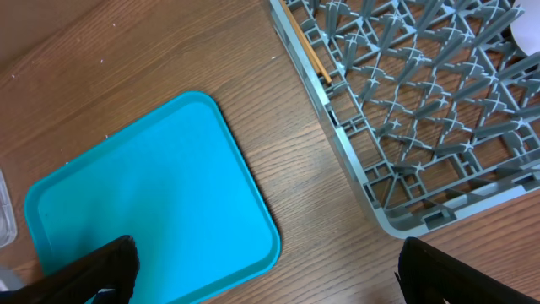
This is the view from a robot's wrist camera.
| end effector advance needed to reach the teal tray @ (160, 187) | 31.5 cm |
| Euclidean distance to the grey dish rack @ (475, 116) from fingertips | 38.9 cm |
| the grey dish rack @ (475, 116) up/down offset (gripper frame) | down 3.7 cm |
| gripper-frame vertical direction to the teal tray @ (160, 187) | down |
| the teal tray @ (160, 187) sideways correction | left 18.0 cm |
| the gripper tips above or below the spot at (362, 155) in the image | below |
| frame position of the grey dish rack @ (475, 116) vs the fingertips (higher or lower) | higher |
